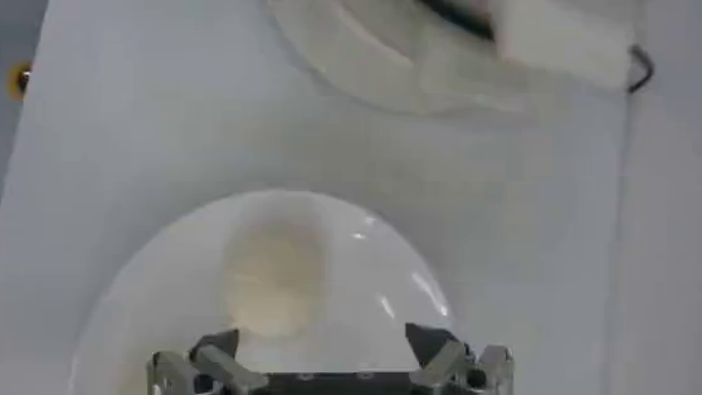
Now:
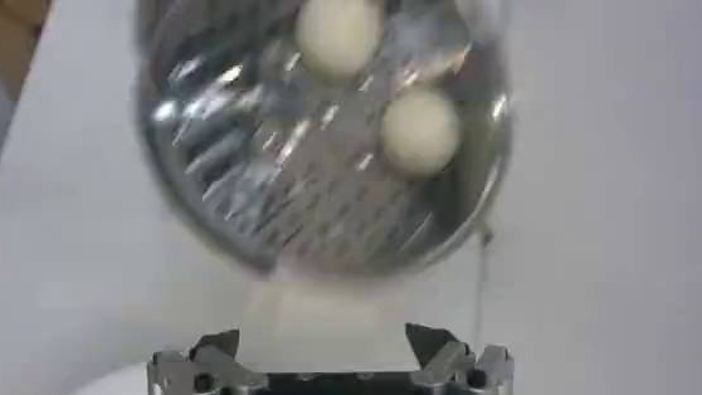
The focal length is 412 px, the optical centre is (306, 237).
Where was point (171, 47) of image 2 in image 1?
out of view
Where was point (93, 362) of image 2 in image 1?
[192, 199]
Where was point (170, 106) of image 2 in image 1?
out of view
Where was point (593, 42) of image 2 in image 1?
out of view
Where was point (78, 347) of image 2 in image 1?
[174, 179]
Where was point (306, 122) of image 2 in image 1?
out of view
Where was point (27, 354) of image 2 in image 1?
[114, 182]
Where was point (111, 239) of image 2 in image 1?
[205, 52]
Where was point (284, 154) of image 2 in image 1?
out of view
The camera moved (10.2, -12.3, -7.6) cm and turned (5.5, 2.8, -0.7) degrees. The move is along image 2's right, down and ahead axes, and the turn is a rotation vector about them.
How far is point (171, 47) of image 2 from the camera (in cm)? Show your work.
In image 1: out of view, so can't triangulate
Estimated depth ≈ 31.5 cm
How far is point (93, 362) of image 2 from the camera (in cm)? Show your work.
In image 1: (192, 199)
Lens distortion: small
Without the rotation = (192, 199) rotated by (-5.5, -2.8, 0.7) degrees = (171, 237)
Disparity in y = 237 - 362 = -125 px
Pixels from centre = 237 - 237 = 0 px
Depth = (focal length × move down - pixels from centre × move ahead) / disparity = (412 × (-12.3) - 0 × (-7.6)) / (-125) = (-5067.6 - 0) / (-125) = -5067.6 / (-125) = 40.5 cm
